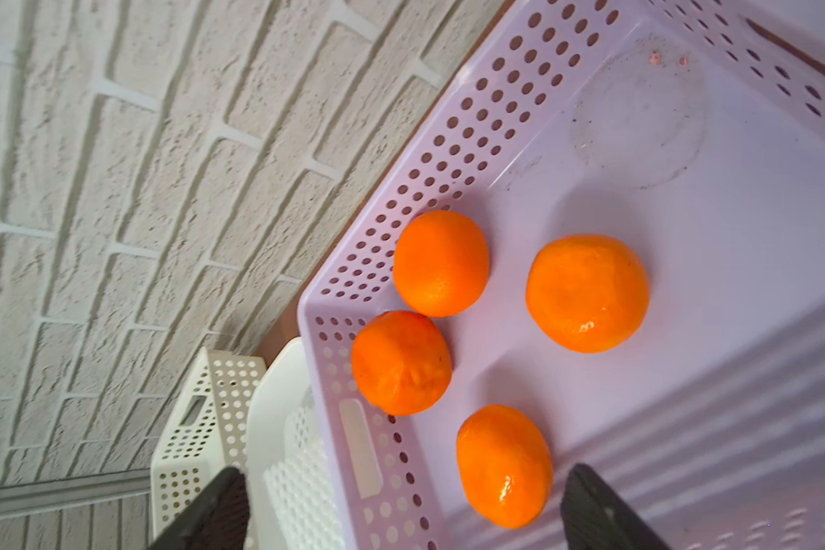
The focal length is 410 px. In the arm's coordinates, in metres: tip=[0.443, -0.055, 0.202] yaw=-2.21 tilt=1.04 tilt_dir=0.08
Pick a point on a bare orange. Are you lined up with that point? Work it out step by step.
Bare orange: pixel (441, 252)
Spot straight below the gripper: (677, 423)
Offset right in the image ≈ -0.116 m
Offset up in the image ≈ 0.098 m
Image right, in the arm's axes = (cos(yaw), sin(yaw)) = (cos(-2.21), sin(-2.21)) = (-0.597, -0.803)
Image up, in the arm's axes = (-sin(yaw), cos(yaw)) = (0.803, -0.597)
Move = offset right × image right + offset up × image up = -0.116 × (-0.597, -0.803) + 0.098 × (0.803, -0.597) = (0.148, 0.035) m
Goal = tip + move = (0.443, -0.055) + (0.148, 0.035) = (0.591, -0.020) m
Distance to move = √(0.148² + 0.035²) = 0.152 m
Lined up (within 0.02 m)? 0.152 ≥ 0.02, so no
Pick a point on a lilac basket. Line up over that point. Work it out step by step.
Lilac basket: pixel (682, 106)
Spot straight below the gripper: (677, 423)
Offset right in the image ≈ 0.024 m
Offset up in the image ≈ 0.161 m
Image right, in the arm's axes = (cos(yaw), sin(yaw)) = (cos(-2.21), sin(-2.21)) = (-0.597, -0.803)
Image up, in the arm's axes = (-sin(yaw), cos(yaw)) = (0.803, -0.597)
Move = offset right × image right + offset up × image up = 0.024 × (-0.597, -0.803) + 0.161 × (0.803, -0.597) = (0.115, -0.115) m
Goal = tip + move = (0.443, -0.055) + (0.115, -0.115) = (0.558, -0.170) m
Distance to move = √(0.115² + (-0.115)²) = 0.163 m
Lined up to begin with (within 0.02 m)? 0.163 ≥ 0.02, so no
